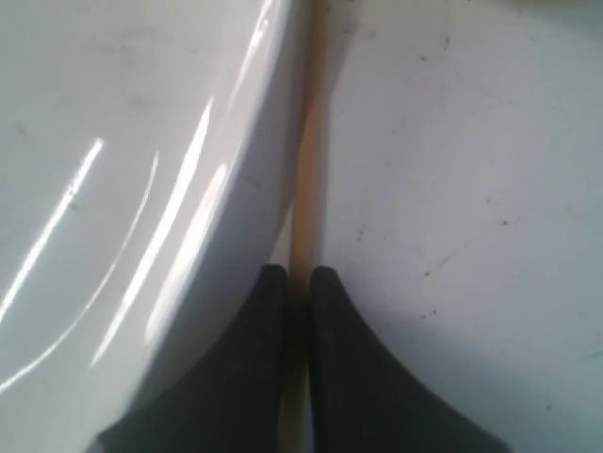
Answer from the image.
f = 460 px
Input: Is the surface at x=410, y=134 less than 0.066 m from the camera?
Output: No.
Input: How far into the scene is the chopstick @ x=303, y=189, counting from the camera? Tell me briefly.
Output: Depth: 0.124 m.
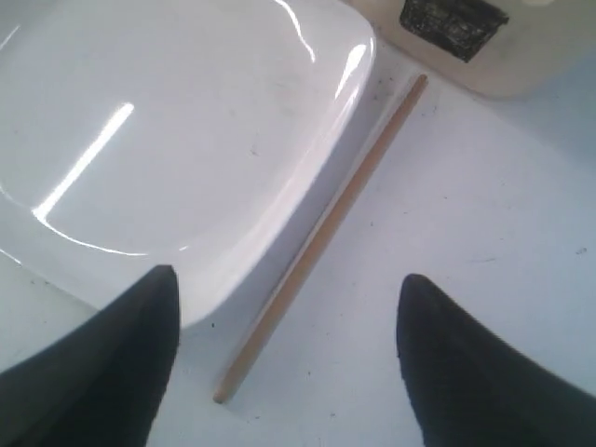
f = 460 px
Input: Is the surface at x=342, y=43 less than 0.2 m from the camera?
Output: No.
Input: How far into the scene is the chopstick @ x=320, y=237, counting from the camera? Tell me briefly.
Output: Depth: 0.268 m.
